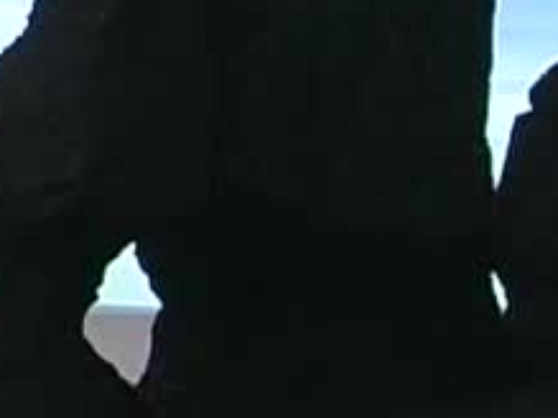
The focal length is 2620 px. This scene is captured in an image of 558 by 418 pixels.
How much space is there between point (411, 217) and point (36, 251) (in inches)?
235

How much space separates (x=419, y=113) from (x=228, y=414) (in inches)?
215

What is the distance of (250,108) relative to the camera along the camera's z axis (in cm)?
3936

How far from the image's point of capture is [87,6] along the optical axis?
37.7m

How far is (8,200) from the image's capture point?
1454 inches

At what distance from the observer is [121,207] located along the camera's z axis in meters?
37.3

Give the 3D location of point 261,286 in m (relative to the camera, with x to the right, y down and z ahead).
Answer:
(-0.28, 1.20, 40.56)

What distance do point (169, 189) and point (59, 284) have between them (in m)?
2.11

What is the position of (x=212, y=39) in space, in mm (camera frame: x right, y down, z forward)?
(-992, -2548, 39441)

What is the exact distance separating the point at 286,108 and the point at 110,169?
3678 mm

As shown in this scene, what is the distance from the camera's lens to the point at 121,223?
37.6 metres

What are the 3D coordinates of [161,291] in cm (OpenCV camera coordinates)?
(-185, 131, 4145)

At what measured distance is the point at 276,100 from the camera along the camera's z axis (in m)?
39.4

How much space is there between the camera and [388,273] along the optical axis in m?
40.6

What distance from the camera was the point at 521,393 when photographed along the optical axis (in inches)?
1588

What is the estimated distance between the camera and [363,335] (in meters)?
40.3

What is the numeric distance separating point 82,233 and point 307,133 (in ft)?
13.9

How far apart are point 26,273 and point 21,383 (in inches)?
67.9
